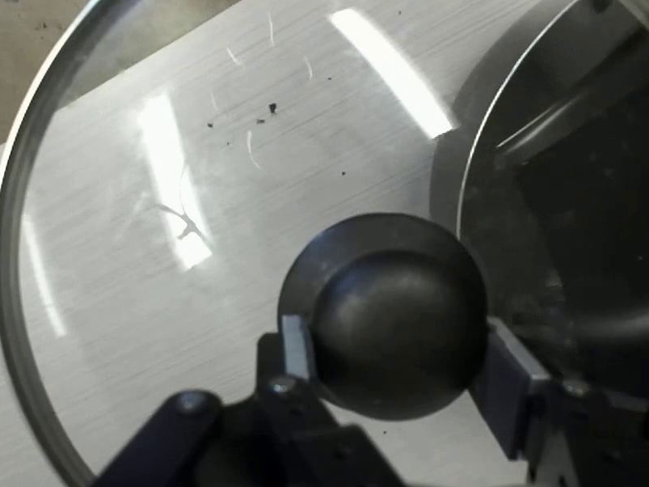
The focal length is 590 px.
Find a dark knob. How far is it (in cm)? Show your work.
Position in the image: (385, 284)
Edge pixels: (342, 222), (439, 408)
Apparent span = √((439 − 342)² + (408 − 222)²) = 210 px
Physical span ≈ 5.7 cm
Distance from the camera = focal length × physical span ÷ apparent span = 590 × 5.7 ÷ 210 = 16.0 cm
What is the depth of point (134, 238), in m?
0.408
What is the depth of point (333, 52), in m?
0.365
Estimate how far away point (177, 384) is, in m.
0.441
